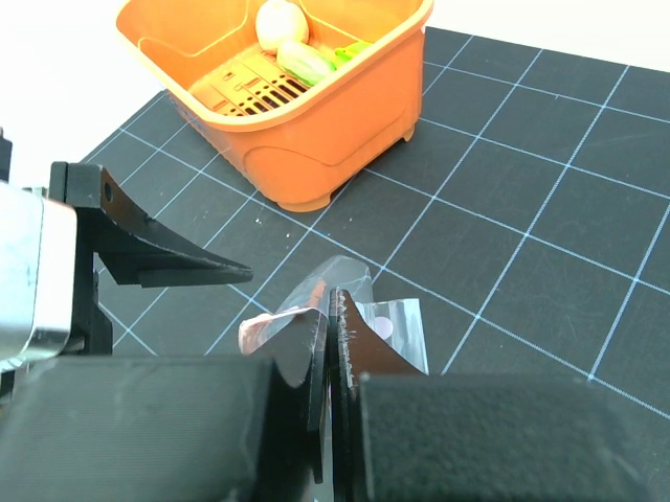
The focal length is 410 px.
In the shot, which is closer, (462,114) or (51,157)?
(462,114)

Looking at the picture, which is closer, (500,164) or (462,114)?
(500,164)

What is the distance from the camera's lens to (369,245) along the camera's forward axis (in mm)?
464

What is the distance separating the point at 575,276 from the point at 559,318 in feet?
0.159

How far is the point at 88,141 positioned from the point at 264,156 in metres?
0.448

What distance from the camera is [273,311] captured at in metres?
0.446

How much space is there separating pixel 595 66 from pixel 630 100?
76mm

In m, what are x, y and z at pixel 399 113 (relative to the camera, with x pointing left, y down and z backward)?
(-0.072, -0.157, -0.467)

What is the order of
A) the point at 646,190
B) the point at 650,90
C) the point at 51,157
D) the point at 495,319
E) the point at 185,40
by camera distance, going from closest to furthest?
1. the point at 495,319
2. the point at 646,190
3. the point at 650,90
4. the point at 185,40
5. the point at 51,157

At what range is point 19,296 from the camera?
0.307ft

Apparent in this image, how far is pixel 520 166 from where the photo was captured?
0.476 meters

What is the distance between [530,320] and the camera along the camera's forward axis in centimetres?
38.3

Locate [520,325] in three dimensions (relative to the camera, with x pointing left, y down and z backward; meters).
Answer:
(-0.173, 0.071, -0.382)

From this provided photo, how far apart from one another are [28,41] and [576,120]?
75.4 cm

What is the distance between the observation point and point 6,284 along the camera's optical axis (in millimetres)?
92

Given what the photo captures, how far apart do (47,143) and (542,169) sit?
2.401 ft

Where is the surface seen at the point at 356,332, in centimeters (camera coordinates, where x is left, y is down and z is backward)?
(-0.5, 2.0, -10.1)

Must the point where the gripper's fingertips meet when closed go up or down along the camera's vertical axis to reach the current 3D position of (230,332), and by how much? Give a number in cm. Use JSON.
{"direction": "down", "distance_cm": 7.0}

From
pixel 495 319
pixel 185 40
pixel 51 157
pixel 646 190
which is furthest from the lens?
pixel 51 157

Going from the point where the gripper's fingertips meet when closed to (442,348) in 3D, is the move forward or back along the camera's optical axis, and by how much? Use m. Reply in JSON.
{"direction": "forward", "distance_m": 0.237}

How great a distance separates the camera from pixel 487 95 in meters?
0.547

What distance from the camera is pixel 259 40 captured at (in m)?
0.640

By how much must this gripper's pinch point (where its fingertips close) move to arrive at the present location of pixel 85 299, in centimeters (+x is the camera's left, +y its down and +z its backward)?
(10.4, 0.3, -2.4)

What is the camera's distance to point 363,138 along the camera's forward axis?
453mm

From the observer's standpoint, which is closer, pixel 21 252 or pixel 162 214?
pixel 21 252

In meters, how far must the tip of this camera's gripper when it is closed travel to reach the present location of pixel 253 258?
0.351

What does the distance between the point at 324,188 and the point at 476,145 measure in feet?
0.657
